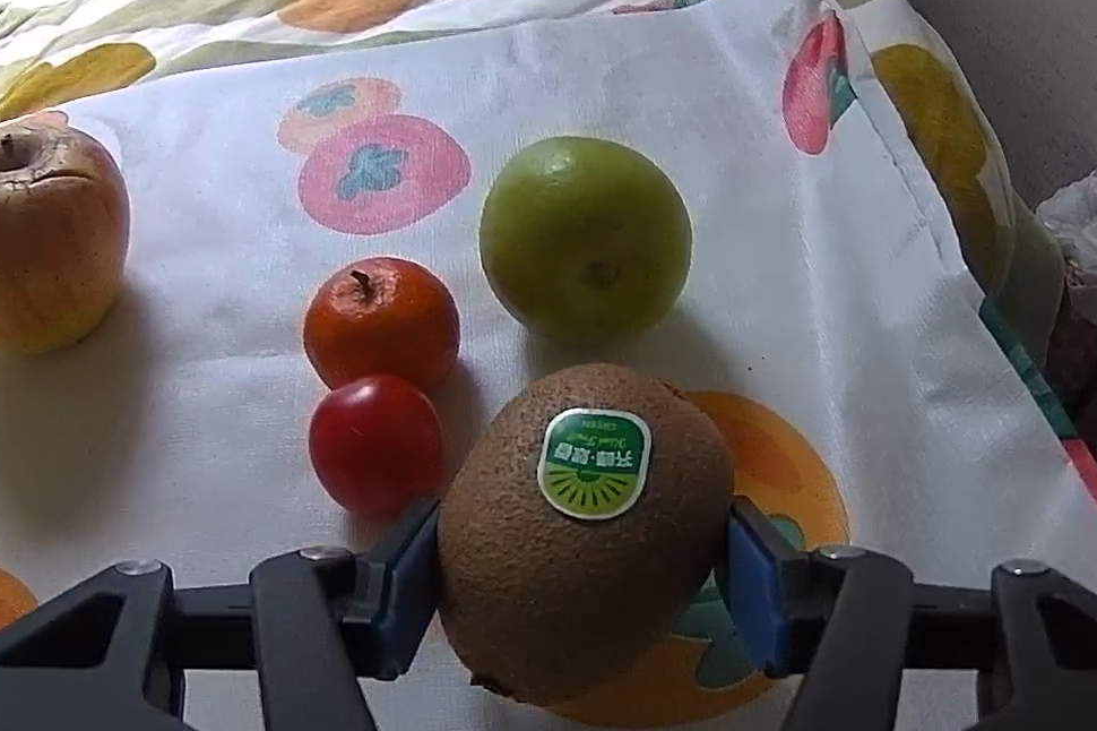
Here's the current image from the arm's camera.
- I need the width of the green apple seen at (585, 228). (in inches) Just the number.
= 2.0
